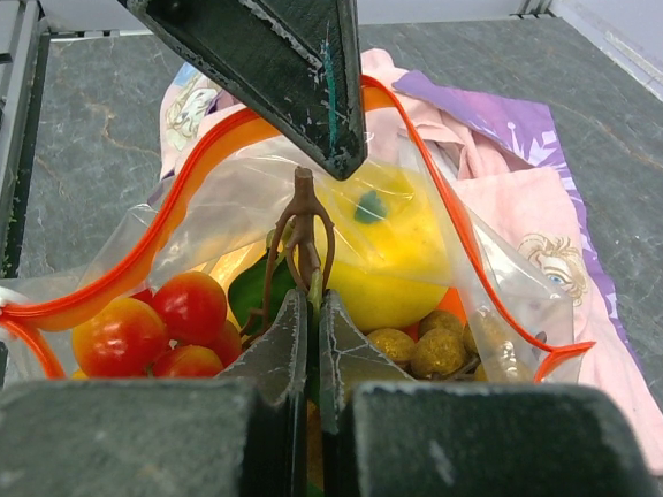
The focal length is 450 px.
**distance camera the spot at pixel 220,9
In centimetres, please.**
About 12.6 centimetres

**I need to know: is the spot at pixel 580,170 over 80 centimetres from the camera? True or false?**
False

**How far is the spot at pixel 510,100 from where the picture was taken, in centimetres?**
About 51.5 centimetres

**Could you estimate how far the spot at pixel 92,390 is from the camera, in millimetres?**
About 34 millimetres

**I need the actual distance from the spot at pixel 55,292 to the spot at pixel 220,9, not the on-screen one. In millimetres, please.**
About 250 millimetres

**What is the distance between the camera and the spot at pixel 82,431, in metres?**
About 0.032 metres

